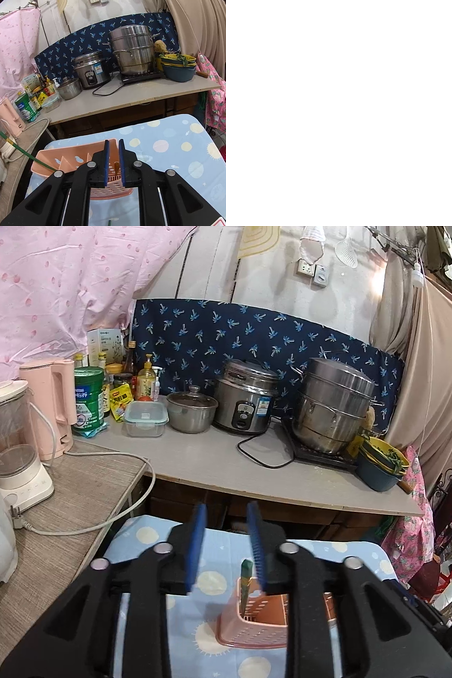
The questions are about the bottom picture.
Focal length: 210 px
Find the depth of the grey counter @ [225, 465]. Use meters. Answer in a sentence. The camera is separated from the grey counter @ [225, 465] by 0.625 meters.
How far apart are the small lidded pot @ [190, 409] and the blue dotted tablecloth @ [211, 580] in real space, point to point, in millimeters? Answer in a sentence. The direct distance between the small lidded pot @ [190, 409] and the blue dotted tablecloth @ [211, 580] works out to 535 millimeters.
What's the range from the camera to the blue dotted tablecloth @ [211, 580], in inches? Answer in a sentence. Along the camera's viewing axis, the blue dotted tablecloth @ [211, 580] is 13.4 inches out.
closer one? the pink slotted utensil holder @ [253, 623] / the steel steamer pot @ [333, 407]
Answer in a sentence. Weighing the pink slotted utensil holder @ [253, 623] against the steel steamer pot @ [333, 407] for camera distance, the nearer is the pink slotted utensil holder.
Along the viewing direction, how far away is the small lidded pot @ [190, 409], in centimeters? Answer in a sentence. The small lidded pot @ [190, 409] sits 70.9 centimeters from the camera.
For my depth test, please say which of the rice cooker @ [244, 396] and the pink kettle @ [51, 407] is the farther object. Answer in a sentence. Looking at the rice cooker @ [244, 396] and the pink kettle @ [51, 407], the one further back is the rice cooker.
